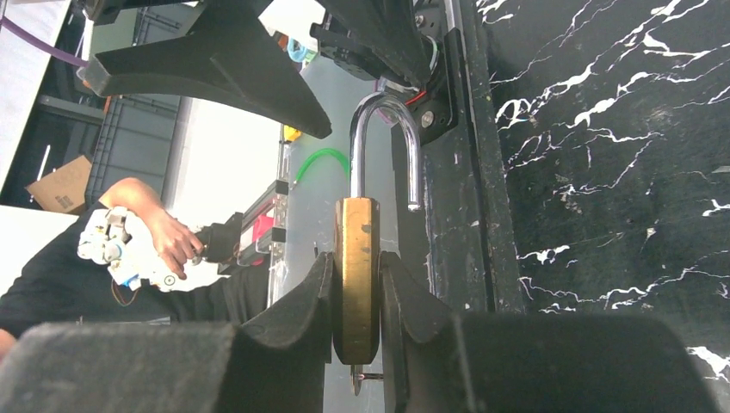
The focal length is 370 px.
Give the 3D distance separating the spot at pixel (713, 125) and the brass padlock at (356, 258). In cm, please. approximately 23.1 cm
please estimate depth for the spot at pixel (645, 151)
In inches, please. approximately 9.4 in
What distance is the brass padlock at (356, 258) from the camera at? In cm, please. approximately 12.1 cm
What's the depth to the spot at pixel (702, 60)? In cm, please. approximately 22.2 cm
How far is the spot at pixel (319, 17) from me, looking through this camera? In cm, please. approximately 37.9 cm
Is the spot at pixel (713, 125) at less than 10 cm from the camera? no
